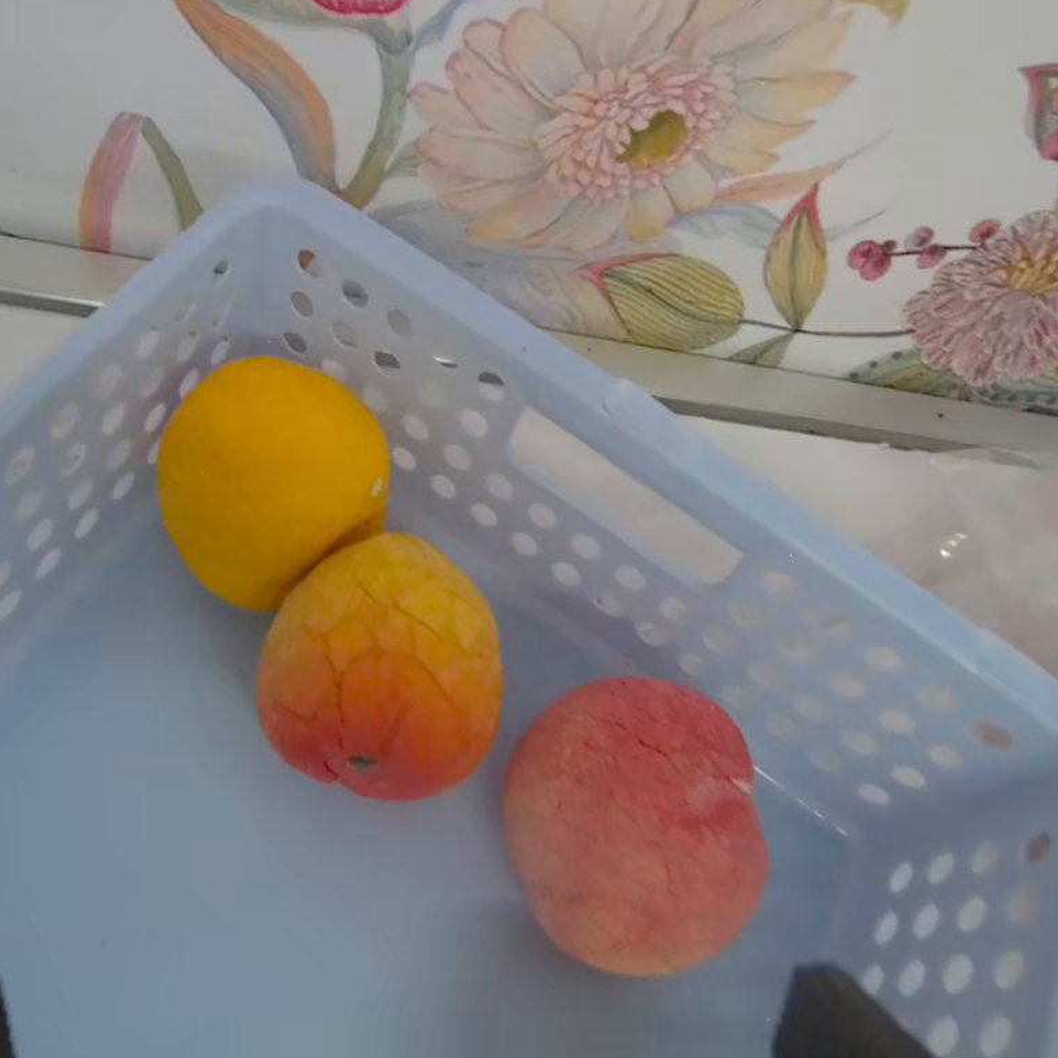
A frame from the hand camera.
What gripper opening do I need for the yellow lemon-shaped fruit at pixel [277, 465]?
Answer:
I'd say 5.9 cm.
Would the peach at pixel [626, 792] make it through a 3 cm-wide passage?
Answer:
No.
